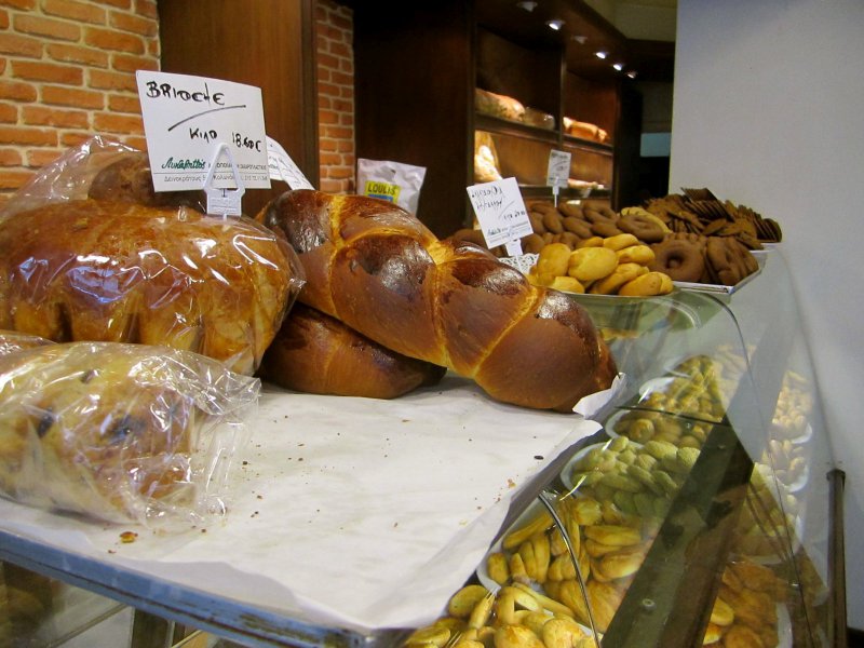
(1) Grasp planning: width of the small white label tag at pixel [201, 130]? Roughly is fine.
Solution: 11cm
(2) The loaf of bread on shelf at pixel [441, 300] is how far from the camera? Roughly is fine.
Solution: 82cm
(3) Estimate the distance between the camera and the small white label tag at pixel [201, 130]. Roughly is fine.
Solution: 83cm
